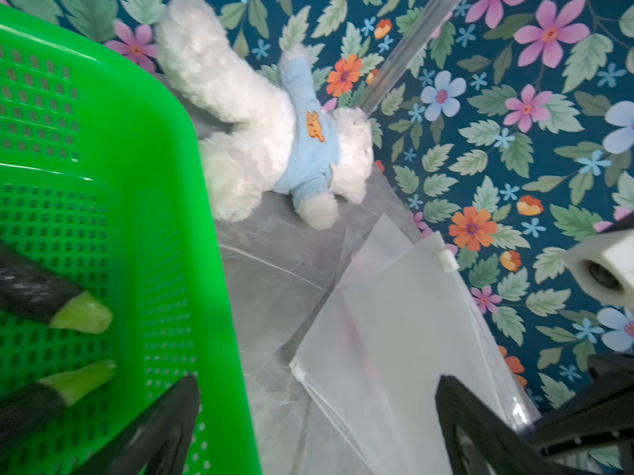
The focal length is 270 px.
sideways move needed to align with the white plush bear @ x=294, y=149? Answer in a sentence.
With respect to the gripper tips, the lateral displacement of the white plush bear @ x=294, y=149 is 33 millimeters to the left.
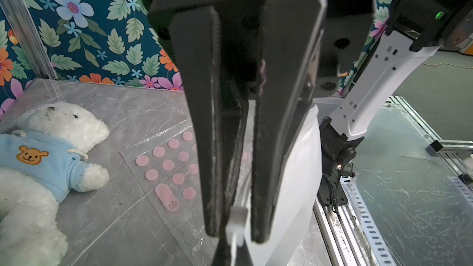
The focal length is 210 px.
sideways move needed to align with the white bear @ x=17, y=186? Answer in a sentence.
With respect to the gripper tips, the lateral displacement of the white bear @ x=17, y=186 is 333 millimeters to the left.
